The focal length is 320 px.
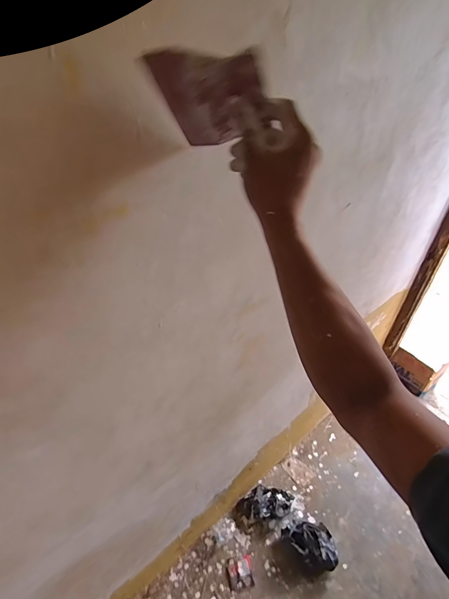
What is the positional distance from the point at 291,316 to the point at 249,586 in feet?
3.999

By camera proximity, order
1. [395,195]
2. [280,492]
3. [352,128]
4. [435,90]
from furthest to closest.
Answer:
1. [280,492]
2. [395,195]
3. [435,90]
4. [352,128]

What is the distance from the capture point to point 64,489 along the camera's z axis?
57.8cm

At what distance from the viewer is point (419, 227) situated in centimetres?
106.8

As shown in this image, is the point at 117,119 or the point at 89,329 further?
the point at 89,329

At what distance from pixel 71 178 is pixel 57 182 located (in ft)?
0.048

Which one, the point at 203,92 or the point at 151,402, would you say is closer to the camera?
the point at 203,92

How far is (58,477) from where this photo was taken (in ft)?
1.804

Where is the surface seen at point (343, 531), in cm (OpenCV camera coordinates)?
(46.3, 90.4, 126.3)

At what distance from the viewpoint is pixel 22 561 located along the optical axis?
0.606m

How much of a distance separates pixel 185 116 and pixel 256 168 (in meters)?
0.101

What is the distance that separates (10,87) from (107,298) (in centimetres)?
23.9

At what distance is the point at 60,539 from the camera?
646 mm

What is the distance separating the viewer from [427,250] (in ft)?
4.053

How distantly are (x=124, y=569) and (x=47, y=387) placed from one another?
2.643 feet

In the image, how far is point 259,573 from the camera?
1147mm

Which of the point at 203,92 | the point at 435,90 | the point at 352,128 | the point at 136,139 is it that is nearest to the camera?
the point at 203,92

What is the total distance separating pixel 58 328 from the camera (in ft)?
1.343

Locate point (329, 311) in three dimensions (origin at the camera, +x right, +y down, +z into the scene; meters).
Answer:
(0.112, 0.013, 0.347)

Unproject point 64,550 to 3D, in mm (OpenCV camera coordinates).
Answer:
(-333, 520, 674)

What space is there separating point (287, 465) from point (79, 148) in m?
1.490

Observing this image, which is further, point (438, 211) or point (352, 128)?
point (438, 211)

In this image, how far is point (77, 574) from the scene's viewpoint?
76.2 centimetres
